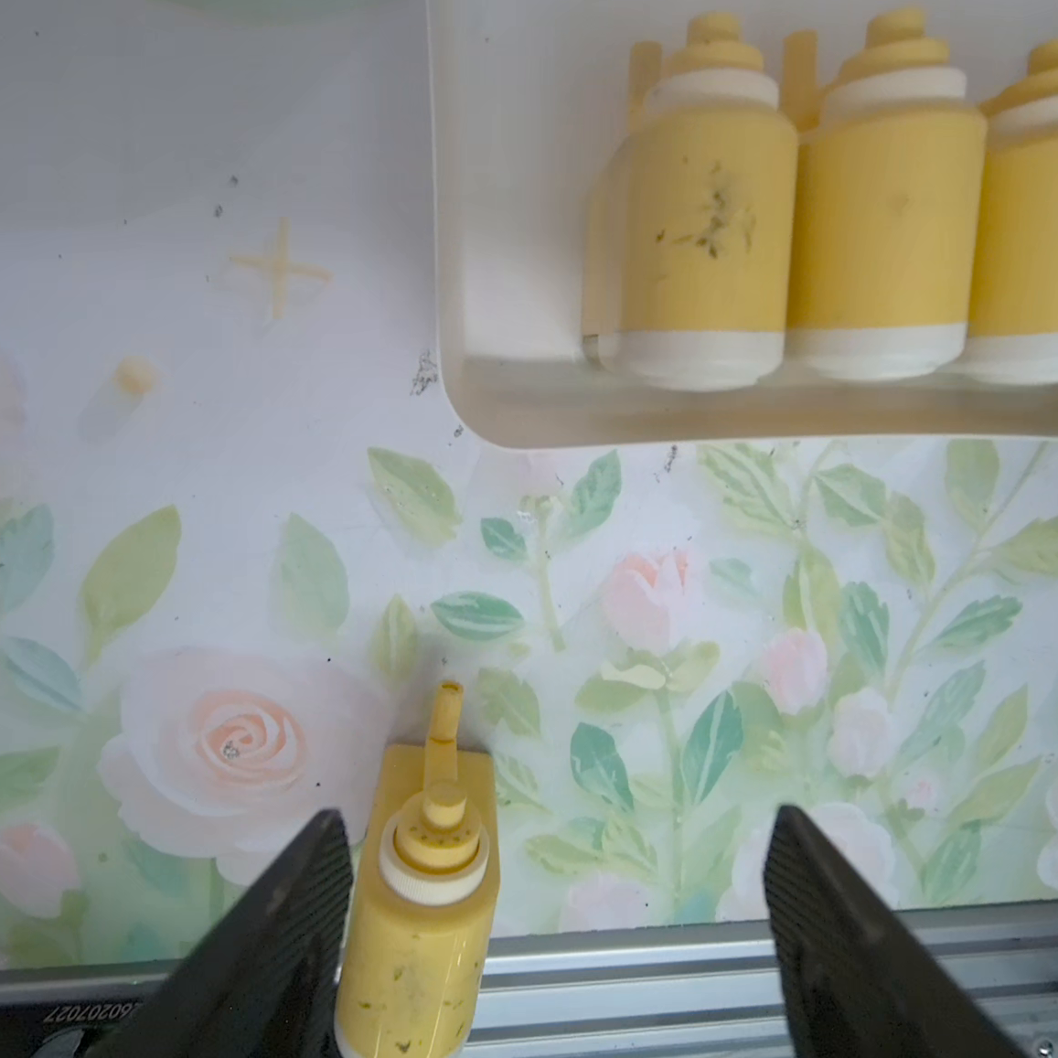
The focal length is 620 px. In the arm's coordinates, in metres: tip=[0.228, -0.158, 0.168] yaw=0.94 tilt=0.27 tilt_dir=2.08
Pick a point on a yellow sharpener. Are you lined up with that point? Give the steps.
Yellow sharpener: at (429, 865)
Where the gripper would land: (521, 540)
Offset right in the image: about -0.032 m
Offset up in the image: about -0.073 m
Image right, in the arm's axes = (cos(yaw), sin(yaw)) = (cos(0.94), sin(0.94)) = (0.590, 0.808)
Image up, in the arm's axes = (-sin(yaw), cos(yaw)) = (-0.808, 0.590)
Move = offset right * image right + offset up * image up = -0.032 * (0.590, 0.808) + (-0.073) * (-0.808, 0.590) = (0.040, -0.069) m
Goal = tip + move = (0.228, -0.158) + (0.040, -0.069) = (0.268, -0.227) m
Length of the move = sqrt(0.040^2 + (-0.069)^2) = 0.080 m
Lined up (within 0.02 m)? 0.080 >= 0.02, so no
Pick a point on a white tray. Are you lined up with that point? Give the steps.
White tray: at (532, 30)
Where the gripper would land: (521, 540)
Offset right in the image: about 0.007 m
Offset up in the image: about 0.171 m
Image right, in the arm's axes = (cos(yaw), sin(yaw)) = (cos(0.94), sin(0.94)) = (0.590, 0.808)
Image up, in the arm's axes = (-sin(yaw), cos(yaw)) = (-0.808, 0.590)
Move = offset right * image right + offset up * image up = 0.007 * (0.590, 0.808) + 0.171 * (-0.808, 0.590) = (-0.134, 0.107) m
Goal = tip + move = (0.228, -0.158) + (-0.134, 0.107) = (0.094, -0.051) m
Length of the move = sqrt((-0.134)^2 + 0.107^2) = 0.171 m
Lined up (within 0.02 m)? 0.171 >= 0.02, so no
